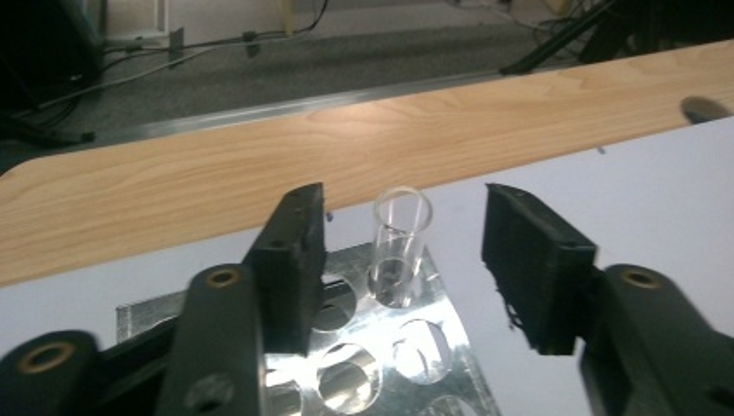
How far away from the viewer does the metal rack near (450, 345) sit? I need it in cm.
11.7
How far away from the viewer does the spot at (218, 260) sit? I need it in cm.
20.4
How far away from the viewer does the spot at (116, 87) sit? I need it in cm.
119.1
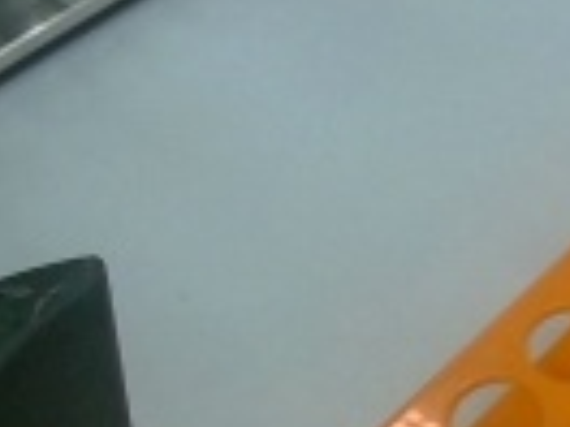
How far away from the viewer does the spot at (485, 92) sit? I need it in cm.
31.7
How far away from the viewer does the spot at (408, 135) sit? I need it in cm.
31.3
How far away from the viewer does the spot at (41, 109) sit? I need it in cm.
37.9
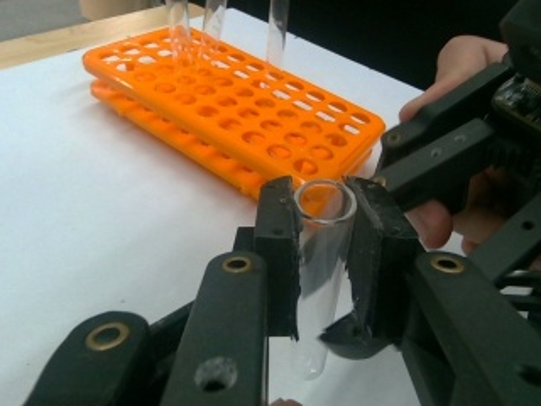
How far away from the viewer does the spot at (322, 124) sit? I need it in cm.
29.0
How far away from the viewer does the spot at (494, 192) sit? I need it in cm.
15.8
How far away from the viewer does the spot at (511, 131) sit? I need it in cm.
12.4
